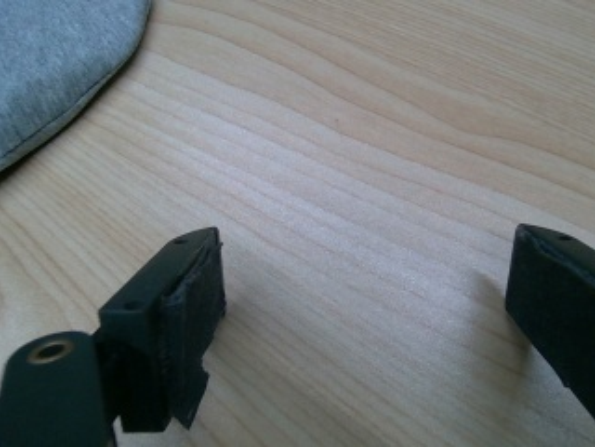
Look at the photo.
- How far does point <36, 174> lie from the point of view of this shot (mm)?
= 131
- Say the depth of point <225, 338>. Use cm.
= 10.1
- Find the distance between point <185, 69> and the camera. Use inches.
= 5.9
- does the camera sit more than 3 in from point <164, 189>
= yes
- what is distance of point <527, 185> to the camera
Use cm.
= 11.5
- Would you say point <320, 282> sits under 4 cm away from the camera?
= no
